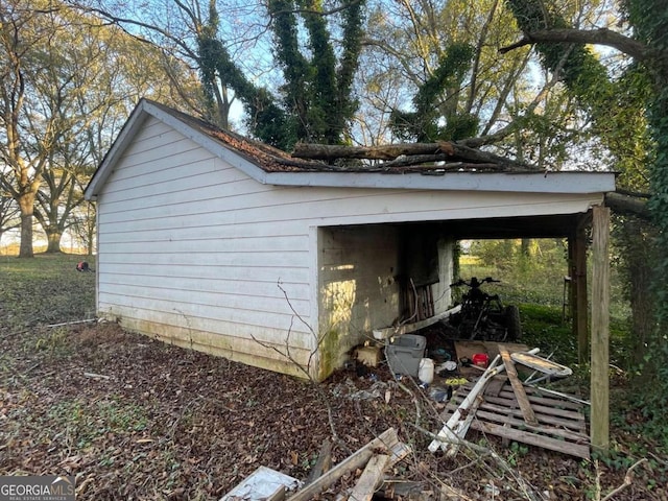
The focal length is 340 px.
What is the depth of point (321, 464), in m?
2.797
